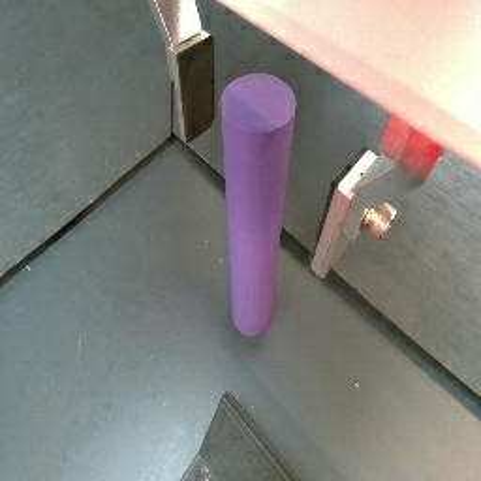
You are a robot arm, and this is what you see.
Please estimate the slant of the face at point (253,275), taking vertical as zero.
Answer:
0°
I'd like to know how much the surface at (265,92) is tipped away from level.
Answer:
1°
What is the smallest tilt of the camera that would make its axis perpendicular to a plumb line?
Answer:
53°
